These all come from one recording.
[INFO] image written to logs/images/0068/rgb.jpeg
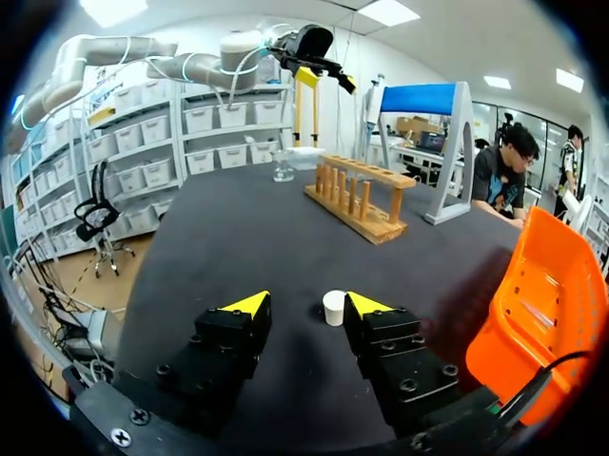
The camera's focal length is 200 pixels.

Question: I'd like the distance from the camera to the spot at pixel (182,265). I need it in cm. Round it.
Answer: About 22 cm

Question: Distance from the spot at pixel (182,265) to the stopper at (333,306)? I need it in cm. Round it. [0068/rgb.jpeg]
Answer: About 20 cm

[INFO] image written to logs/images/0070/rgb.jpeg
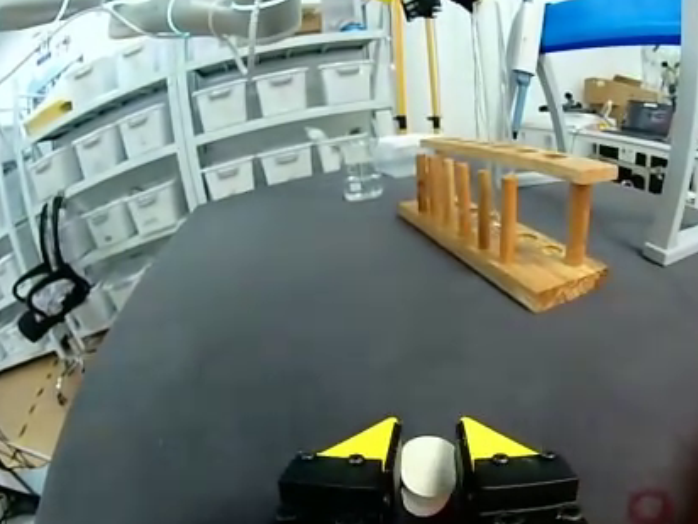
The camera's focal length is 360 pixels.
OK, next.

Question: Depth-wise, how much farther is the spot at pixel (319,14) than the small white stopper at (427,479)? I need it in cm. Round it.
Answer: About 173 cm

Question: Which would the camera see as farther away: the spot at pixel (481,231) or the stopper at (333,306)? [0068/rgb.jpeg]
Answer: The spot at pixel (481,231)

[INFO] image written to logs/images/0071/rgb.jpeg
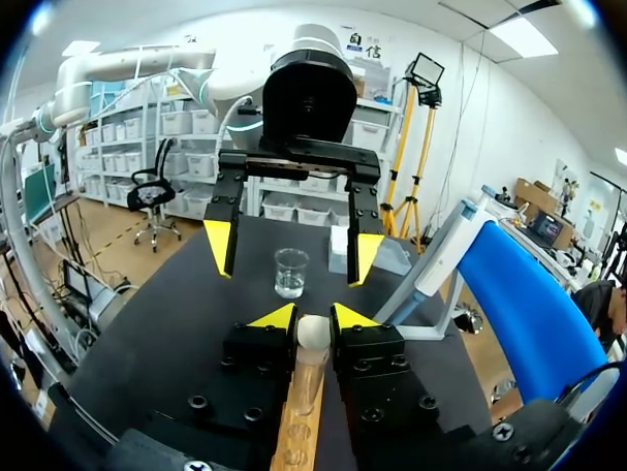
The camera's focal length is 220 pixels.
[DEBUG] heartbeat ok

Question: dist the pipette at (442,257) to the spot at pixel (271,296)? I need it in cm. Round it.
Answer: About 33 cm

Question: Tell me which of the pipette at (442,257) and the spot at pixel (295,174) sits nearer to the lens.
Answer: The spot at pixel (295,174)

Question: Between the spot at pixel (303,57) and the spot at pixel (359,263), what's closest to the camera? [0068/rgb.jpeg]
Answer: The spot at pixel (359,263)

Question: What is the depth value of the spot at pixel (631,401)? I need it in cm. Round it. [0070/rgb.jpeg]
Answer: About 11 cm

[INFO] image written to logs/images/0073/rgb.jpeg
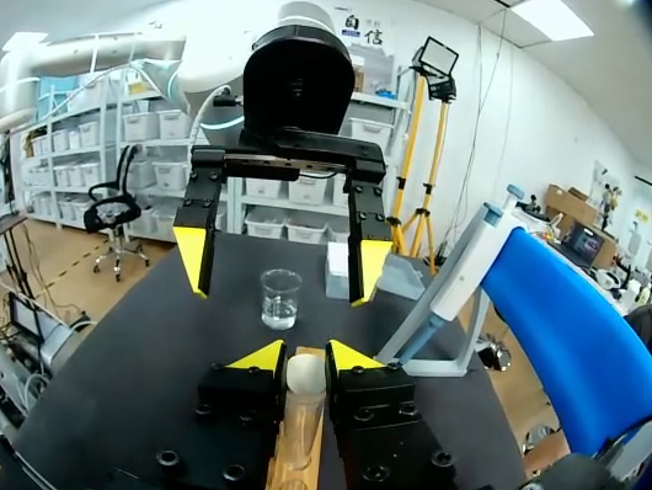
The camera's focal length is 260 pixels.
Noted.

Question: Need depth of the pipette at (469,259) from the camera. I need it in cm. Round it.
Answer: About 21 cm

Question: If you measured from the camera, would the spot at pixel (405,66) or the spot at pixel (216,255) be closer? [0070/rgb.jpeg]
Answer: The spot at pixel (216,255)

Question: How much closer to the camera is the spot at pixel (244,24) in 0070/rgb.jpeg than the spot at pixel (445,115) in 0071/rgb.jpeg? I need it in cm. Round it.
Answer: 138 cm

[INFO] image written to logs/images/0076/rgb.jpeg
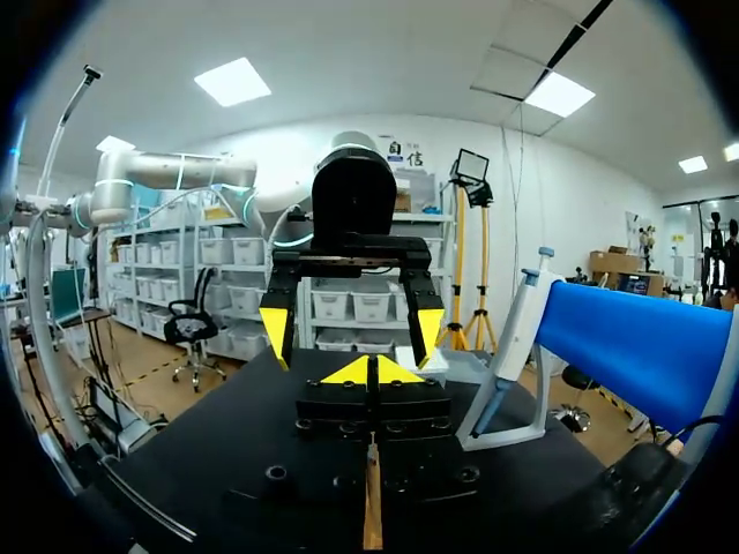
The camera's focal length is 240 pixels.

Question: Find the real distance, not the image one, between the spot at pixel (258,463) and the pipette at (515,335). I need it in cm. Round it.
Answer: About 37 cm

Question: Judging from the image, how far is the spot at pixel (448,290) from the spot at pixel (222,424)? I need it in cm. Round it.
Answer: About 212 cm

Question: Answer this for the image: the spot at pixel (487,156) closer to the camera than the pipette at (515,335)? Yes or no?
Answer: No

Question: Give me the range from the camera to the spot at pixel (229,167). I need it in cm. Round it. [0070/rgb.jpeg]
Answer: About 180 cm

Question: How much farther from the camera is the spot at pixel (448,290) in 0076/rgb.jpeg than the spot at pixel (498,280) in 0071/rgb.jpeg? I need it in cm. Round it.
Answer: 204 cm

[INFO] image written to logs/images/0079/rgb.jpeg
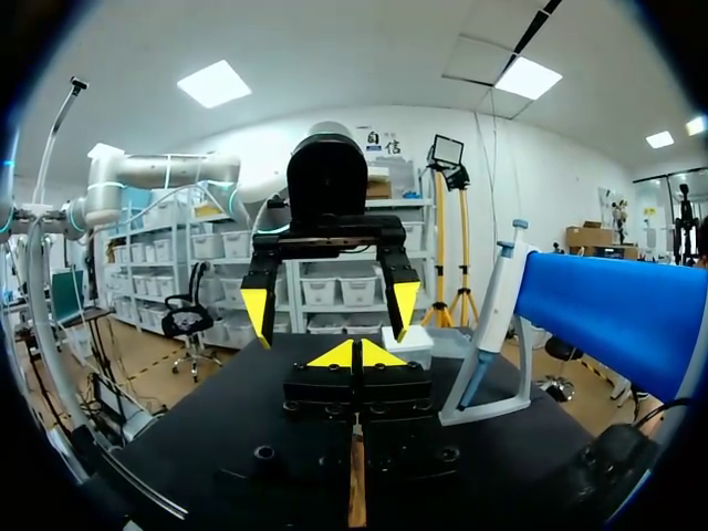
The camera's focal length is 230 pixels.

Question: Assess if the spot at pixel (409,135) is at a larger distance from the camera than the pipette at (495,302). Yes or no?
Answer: Yes

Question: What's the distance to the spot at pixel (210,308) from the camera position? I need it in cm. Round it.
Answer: About 213 cm

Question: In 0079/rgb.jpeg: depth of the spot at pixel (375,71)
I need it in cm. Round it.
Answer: About 166 cm

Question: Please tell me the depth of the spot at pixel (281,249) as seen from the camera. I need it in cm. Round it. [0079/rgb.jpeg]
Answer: About 19 cm

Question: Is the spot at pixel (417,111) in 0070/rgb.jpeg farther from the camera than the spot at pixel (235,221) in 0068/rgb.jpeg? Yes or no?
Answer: Yes

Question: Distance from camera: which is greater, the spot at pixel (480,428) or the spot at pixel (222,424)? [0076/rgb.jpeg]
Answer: The spot at pixel (222,424)

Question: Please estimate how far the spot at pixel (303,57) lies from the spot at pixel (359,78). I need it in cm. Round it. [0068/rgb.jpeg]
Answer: About 294 cm

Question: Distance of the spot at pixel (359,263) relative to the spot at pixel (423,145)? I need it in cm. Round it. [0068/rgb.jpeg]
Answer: About 230 cm

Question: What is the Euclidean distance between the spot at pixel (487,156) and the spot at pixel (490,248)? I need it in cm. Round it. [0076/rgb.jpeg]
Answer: About 103 cm

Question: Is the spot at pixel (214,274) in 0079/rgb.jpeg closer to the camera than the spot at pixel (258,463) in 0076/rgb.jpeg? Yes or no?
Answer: No

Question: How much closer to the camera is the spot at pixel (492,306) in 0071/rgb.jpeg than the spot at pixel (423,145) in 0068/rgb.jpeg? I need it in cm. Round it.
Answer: 178 cm

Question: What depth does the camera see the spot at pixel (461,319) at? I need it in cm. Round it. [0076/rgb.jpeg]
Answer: About 227 cm

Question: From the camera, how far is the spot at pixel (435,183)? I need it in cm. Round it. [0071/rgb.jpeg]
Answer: About 217 cm

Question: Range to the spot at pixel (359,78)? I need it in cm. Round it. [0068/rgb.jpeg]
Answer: About 242 cm

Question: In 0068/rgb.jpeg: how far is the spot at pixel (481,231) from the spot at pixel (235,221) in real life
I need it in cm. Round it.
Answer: About 45 cm

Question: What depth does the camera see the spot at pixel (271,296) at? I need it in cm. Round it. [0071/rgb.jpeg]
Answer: About 42 cm

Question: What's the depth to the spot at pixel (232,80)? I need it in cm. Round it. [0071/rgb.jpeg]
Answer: About 23 cm

